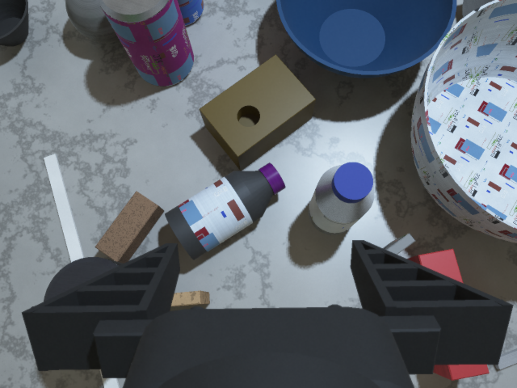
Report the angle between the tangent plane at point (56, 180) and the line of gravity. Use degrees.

89

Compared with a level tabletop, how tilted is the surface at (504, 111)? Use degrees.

0

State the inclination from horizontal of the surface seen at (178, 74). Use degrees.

90

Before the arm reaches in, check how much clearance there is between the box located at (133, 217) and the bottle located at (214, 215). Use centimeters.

1.2

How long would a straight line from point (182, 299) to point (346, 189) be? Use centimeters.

16.6

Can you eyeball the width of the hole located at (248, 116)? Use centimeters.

2.3

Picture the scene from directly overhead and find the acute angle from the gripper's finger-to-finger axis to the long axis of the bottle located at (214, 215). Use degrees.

32

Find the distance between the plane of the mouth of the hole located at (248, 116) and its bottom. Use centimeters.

1.9

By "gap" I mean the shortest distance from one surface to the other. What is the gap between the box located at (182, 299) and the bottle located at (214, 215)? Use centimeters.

3.0

